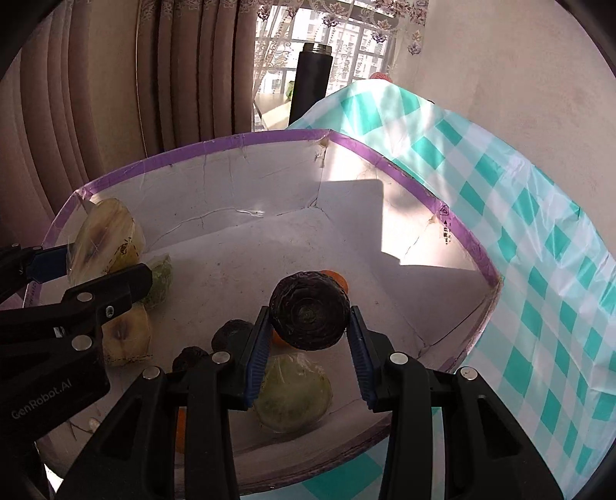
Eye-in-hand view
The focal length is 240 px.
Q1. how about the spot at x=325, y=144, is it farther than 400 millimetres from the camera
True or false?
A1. false

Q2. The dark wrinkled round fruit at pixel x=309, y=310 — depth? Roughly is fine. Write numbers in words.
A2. one hundred twelve millimetres

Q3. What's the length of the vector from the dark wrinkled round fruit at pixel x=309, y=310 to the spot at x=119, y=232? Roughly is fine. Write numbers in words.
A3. one hundred five millimetres

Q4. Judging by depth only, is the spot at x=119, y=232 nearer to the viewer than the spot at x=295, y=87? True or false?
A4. true

